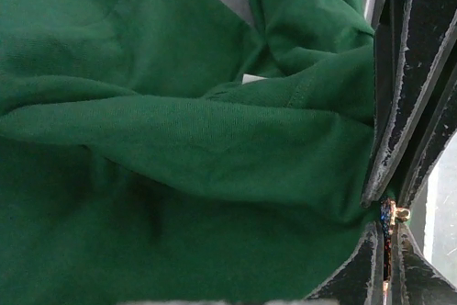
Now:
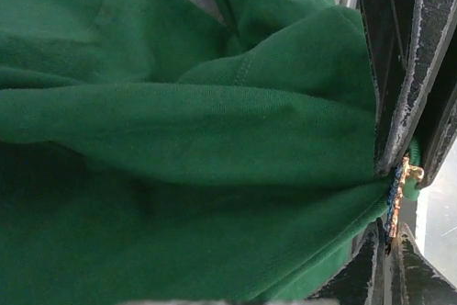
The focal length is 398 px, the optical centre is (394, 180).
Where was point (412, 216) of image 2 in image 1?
[421, 234]
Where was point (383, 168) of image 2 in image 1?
moved
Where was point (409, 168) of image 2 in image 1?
moved
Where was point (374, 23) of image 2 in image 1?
moved
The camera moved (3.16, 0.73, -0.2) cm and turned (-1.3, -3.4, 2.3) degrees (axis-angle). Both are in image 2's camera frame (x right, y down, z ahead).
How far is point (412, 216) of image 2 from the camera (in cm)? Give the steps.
Same point in image 1: (421, 234)
Lens distortion: small
With the camera's turn undone = (421, 234) rotated by (1.3, 3.4, -2.3) degrees = (447, 224)
Parallax in x = 447 − 412 = 35 px
Pixels from centre = 447 − 394 = 53 px
Depth = (focal length × move right − pixels from centre × move ahead) ÷ parallax = (398 × 3.16 − 53 × (-0.2)) ÷ 35 = (1257.68 − (-10.6)) ÷ 35 = 1268.28 ÷ 35 = 36.2 cm
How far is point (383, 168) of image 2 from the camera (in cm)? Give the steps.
Same point in image 1: it moved, so can't triangulate
Estimated depth ≈ 13.2 cm
